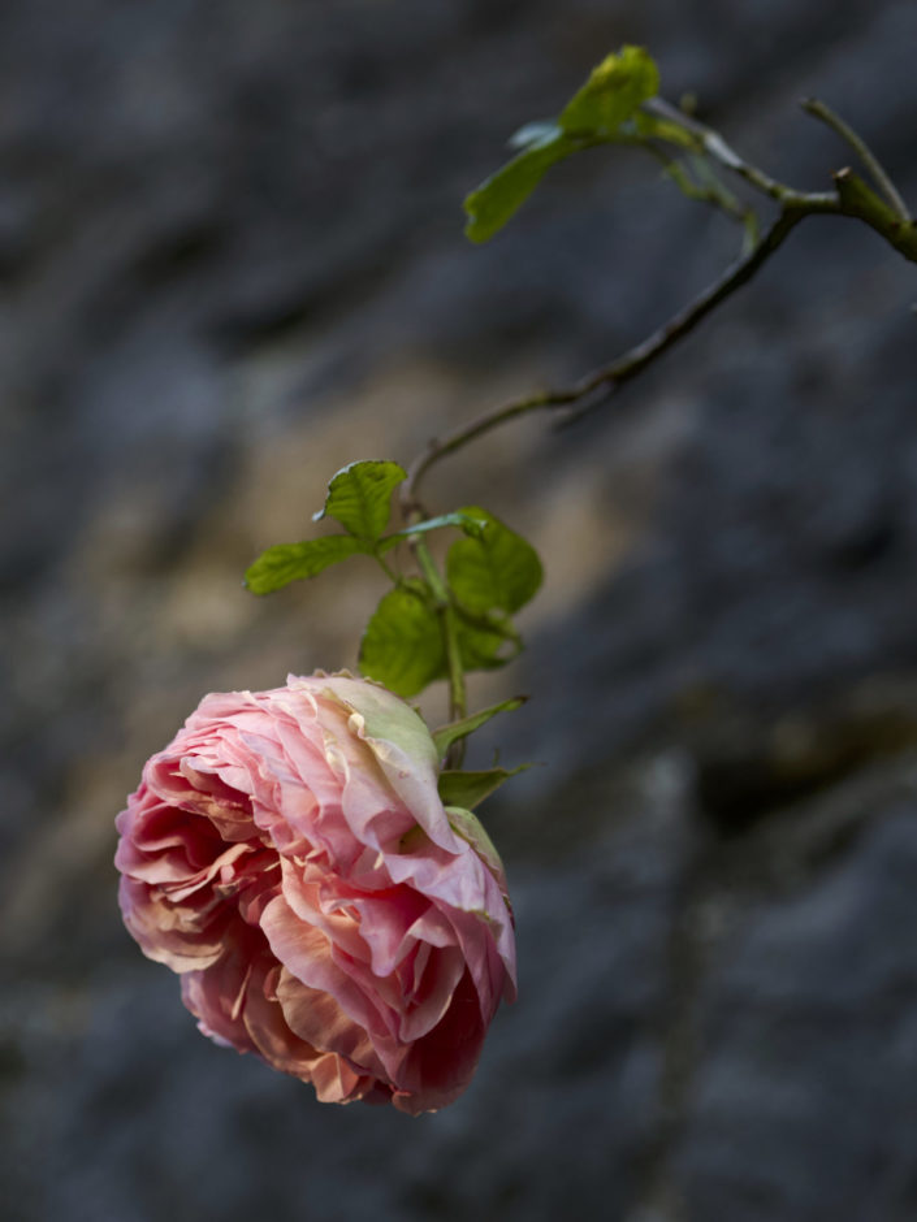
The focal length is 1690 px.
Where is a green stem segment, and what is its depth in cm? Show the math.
Location: (448, 644)
Opposite edges: (422, 537), (461, 766)
Size in pixels = √((461 − 422)² + (766 − 537)²) = 232 px
True size ≈ 5.0 cm
Depth = focal length × true size / size in pixels = 1690 × 5.0 / 232 = 36.4 cm
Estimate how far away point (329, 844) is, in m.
0.294
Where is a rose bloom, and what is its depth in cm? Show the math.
Location: (321, 892)
Opposite edges: (200, 705), (454, 1095)
Size in pixels = √((454 − 200)² + (1095 − 705)²) = 465 px
True size ≈ 8.5 cm
Depth = focal length × true size / size in pixels = 1690 × 8.5 / 465 = 30.9 cm
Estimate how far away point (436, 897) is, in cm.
29.4
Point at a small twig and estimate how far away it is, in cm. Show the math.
Location: (608, 372)
Opposite edges: (401, 497), (803, 216)
Size in pixels = √((803 − 401)² + (497 − 216)²) = 490 px
True size ≈ 11.0 cm
Depth = focal length × true size / size in pixels = 1690 × 11.0 / 490 = 37.9 cm
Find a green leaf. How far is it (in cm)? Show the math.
Location: (299, 562)
Opposite edges: (245, 579), (359, 540)
Size in pixels = √((359 − 245)² + (579 − 540)²) = 120 px
True size ≈ 2.5 cm
Depth = focal length × true size / size in pixels = 1690 × 2.5 / 120 = 35.2 cm
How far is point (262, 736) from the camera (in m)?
0.302
